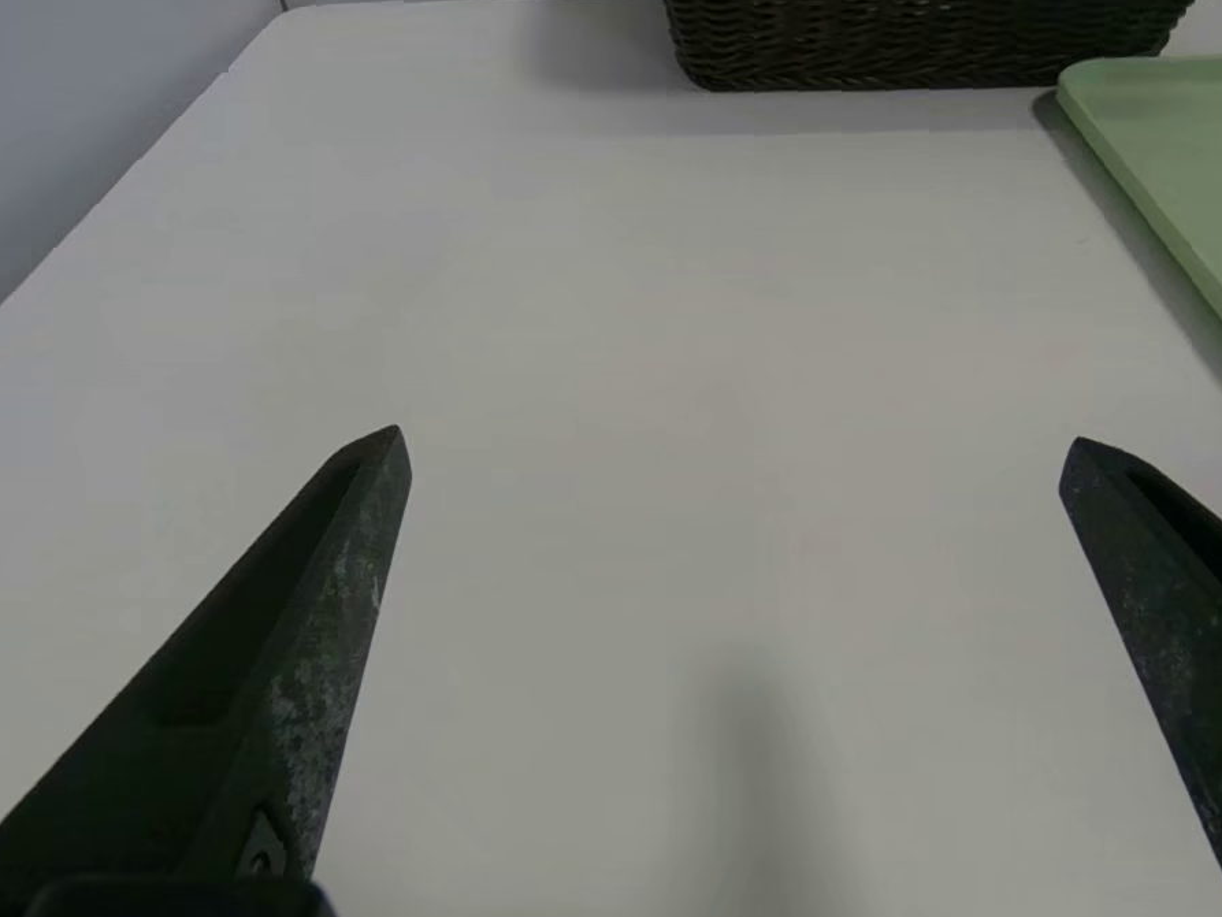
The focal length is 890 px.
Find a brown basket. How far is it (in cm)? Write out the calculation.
Location: (767, 37)
Edges: (673, 37), (1167, 37)
Span in the image = 1167 - 673 = 494 px
True span ≈ 23.3 cm
Depth = focal length × true span / span in the image = 890 × 23.3 / 494 = 42.0 cm
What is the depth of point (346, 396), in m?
0.27
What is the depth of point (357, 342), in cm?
29.4
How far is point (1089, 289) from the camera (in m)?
0.31
